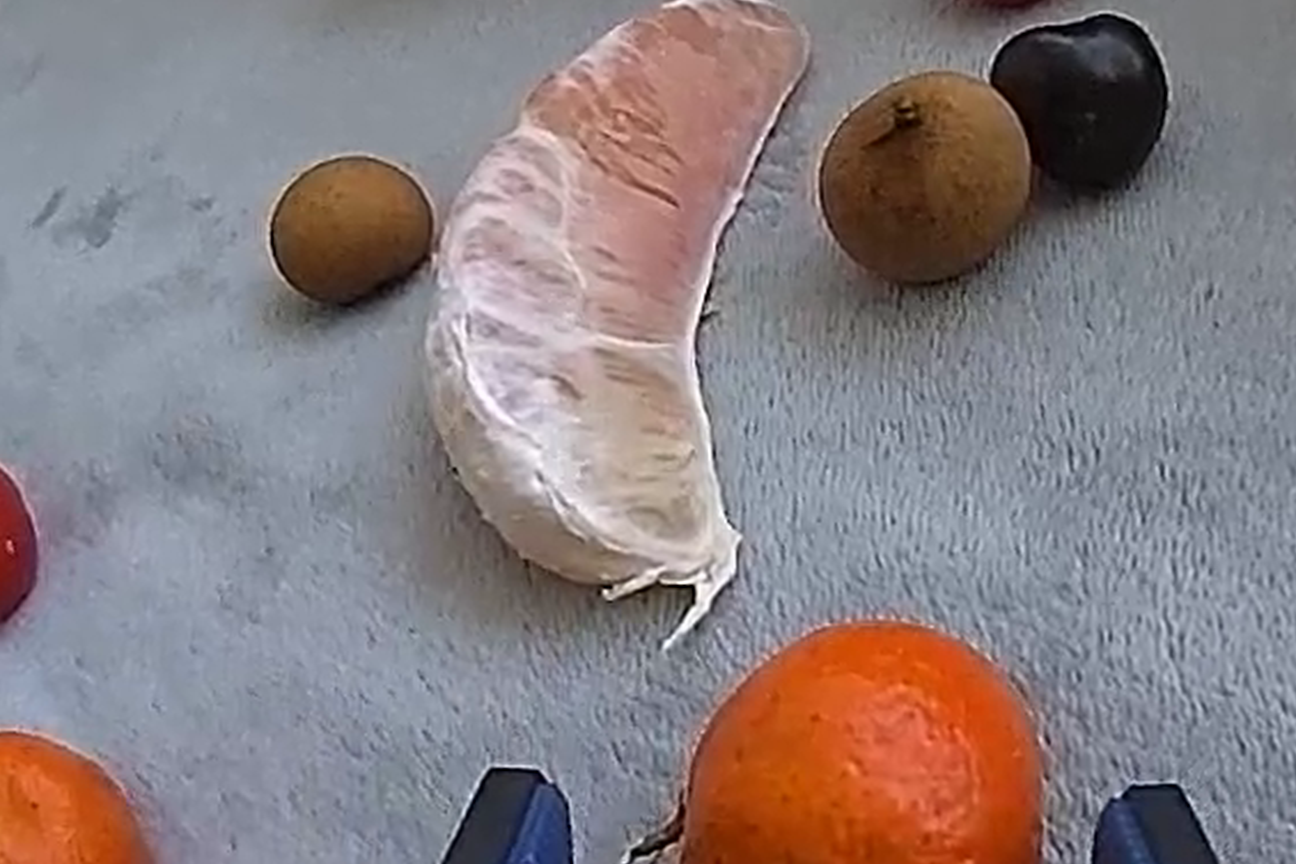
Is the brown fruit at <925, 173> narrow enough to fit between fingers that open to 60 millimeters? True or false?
true
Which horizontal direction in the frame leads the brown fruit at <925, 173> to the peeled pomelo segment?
left
